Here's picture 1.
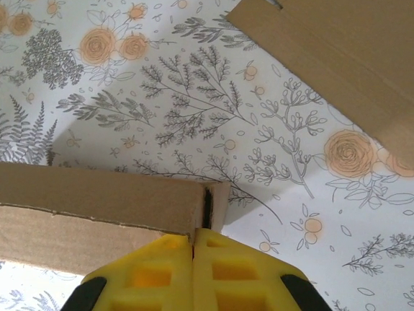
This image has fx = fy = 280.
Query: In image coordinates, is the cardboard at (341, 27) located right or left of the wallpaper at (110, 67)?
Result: right
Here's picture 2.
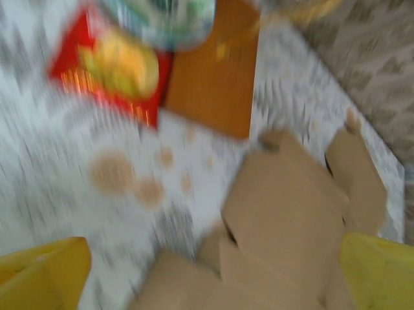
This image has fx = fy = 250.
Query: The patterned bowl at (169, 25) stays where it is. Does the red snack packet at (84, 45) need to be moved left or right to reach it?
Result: right
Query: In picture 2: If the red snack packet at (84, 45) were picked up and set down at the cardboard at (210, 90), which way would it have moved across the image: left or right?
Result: right
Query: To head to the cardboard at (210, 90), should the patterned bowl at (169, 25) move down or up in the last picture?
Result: down
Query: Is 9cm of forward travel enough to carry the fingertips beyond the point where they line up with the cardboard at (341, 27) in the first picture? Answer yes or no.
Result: no
